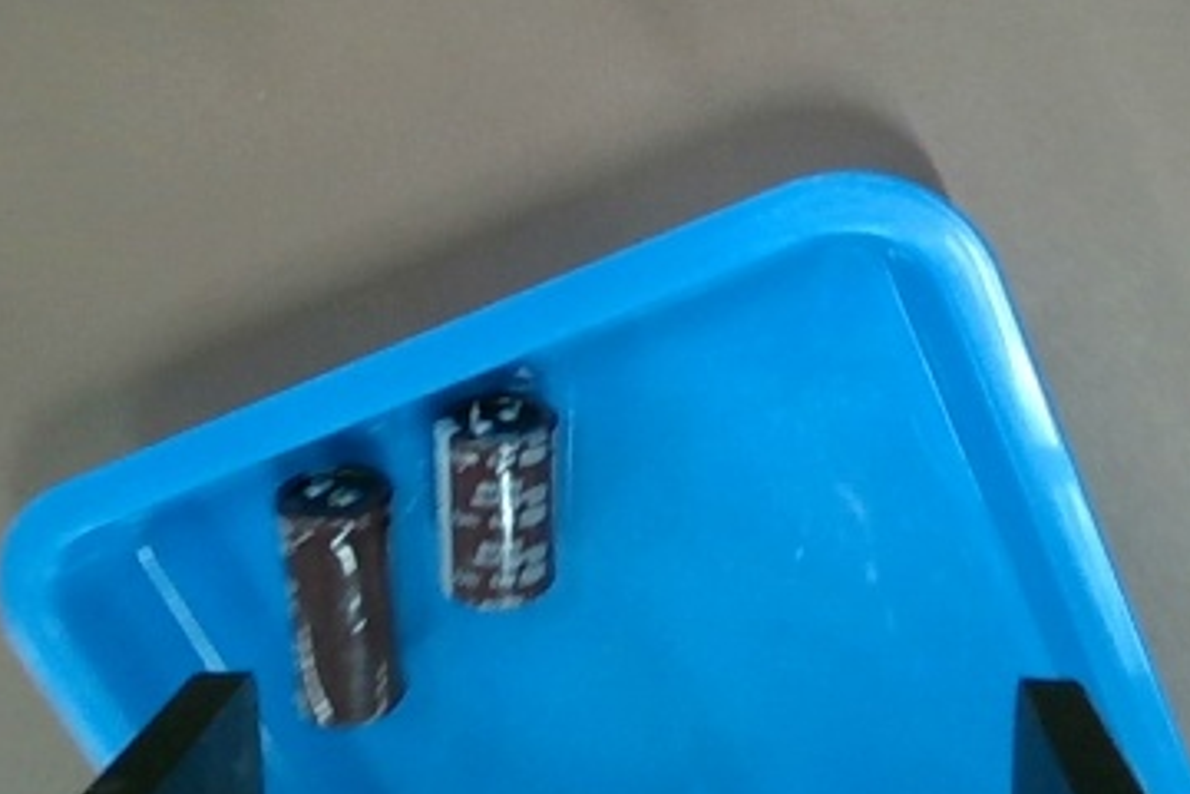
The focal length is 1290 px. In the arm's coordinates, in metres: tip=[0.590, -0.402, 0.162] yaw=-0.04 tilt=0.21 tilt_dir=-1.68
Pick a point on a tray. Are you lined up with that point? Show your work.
Tray: at (775, 514)
Where the gripper would land: (684, 317)
Error right in the image ≈ 0.022 m
Error up in the image ≈ -0.055 m
Image right, in the arm's axes = (cos(yaw), sin(yaw)) = (cos(-0.04), sin(-0.04)) = (0.999, -0.040)
Image up, in the arm's axes = (-sin(yaw), cos(yaw)) = (0.040, 0.999)
Move = error right × image right + error up × image up = 0.022 × (0.999, -0.040) + (-0.055) × (0.040, 0.999) = (0.020, -0.056) m
New position = tip + move = (0.590, -0.402) + (0.020, -0.056) = (0.610, -0.458) m
Distance to move = √(0.020² + (-0.056)²) = 0.059 m
Lined up (within 0.02 m)? 0.059 ≥ 0.02, so no
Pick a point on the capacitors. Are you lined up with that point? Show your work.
Capacitors: at (338, 597)
Where the gripper would land: (684, 317)
Error right in the image ≈ -0.087 m
Error up in the image ≈ -0.064 m
Image right, in the arm's axes = (cos(yaw), sin(yaw)) = (cos(-0.04), sin(-0.04)) = (0.999, -0.040)
Image up, in the arm's axes = (-sin(yaw), cos(yaw)) = (0.040, 0.999)
Move = error right × image right + error up × image up = -0.087 × (0.999, -0.040) + (-0.064) × (0.040, 0.999) = (-0.089, -0.060) m
New position = tip + move = (0.590, -0.402) + (-0.089, -0.060) = (0.501, -0.462) m
Distance to move = √((-0.089)² + (-0.060)²) = 0.107 m
Lined up (within 0.02 m)? 0.107 ≥ 0.02, so no
